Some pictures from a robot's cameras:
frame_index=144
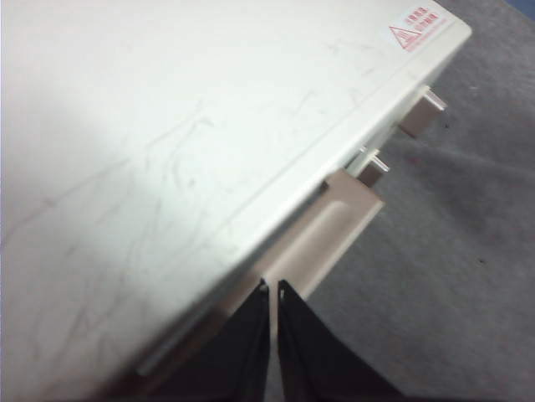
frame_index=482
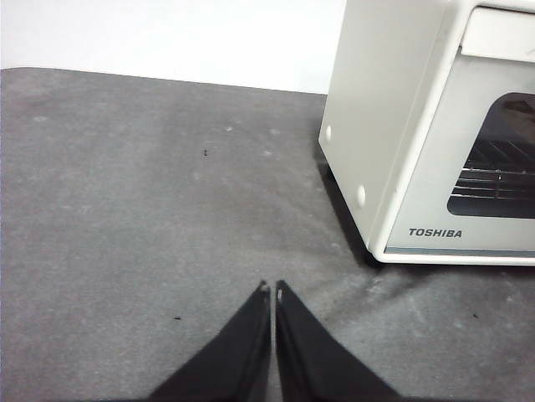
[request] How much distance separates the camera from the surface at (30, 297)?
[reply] About 25 centimetres
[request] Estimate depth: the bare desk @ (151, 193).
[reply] About 37 centimetres
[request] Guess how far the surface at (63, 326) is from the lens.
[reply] About 24 centimetres
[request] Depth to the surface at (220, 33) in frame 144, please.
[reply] About 18 centimetres
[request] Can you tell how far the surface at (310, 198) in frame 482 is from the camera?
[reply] About 40 centimetres
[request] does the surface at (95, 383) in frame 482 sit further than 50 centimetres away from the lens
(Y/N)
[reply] N
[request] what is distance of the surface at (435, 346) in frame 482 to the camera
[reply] About 26 centimetres
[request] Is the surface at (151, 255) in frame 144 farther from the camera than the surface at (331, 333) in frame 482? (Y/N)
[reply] N
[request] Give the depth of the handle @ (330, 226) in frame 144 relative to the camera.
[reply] About 16 centimetres
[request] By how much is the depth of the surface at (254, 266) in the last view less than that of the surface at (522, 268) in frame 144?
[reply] 11 centimetres
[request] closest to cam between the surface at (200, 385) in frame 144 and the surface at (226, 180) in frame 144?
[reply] The surface at (200, 385) in frame 144
